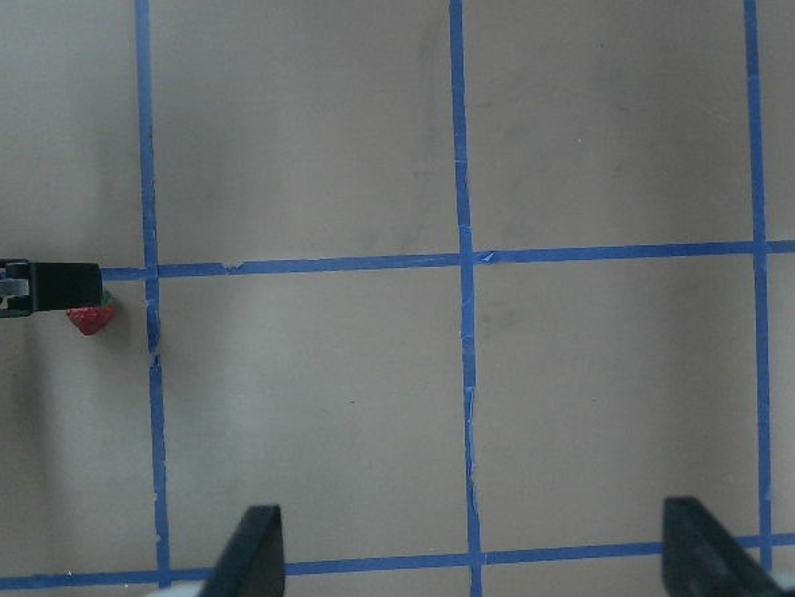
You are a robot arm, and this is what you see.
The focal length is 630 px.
Input: Do I correct left or right to get aligned with the strawberry?
Output: Left
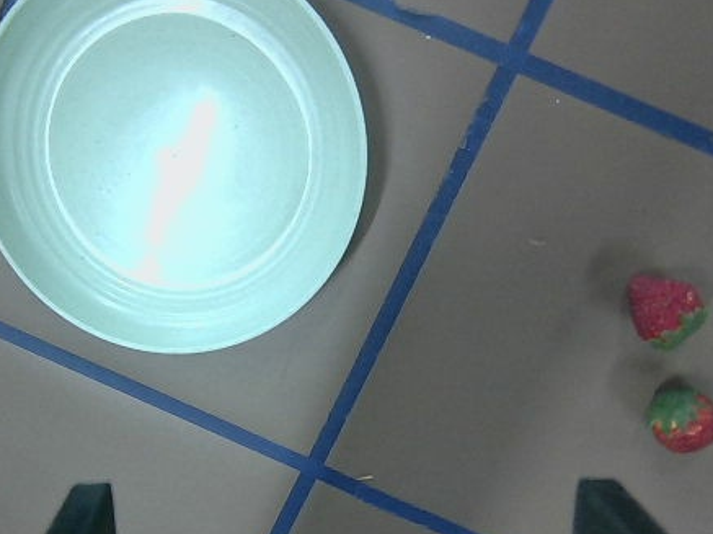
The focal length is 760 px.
Input: Do I correct left or right to get aligned with the strawberry at (668,307)?
Output: Right
